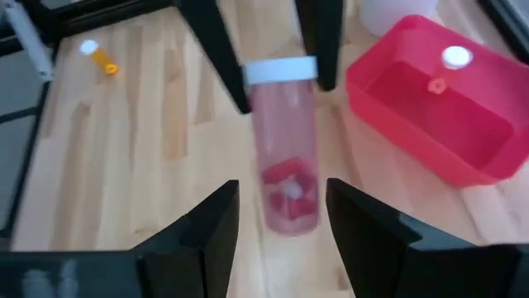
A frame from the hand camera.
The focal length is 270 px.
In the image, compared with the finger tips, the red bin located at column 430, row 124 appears higher.
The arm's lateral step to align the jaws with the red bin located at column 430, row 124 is 19 centimetres right.
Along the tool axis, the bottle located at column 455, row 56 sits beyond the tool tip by 21 centimetres.
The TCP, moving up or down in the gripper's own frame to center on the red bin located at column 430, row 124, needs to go 3 centimetres down.
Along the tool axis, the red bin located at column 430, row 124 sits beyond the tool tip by 22 centimetres.
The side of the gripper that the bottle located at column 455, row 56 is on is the right.
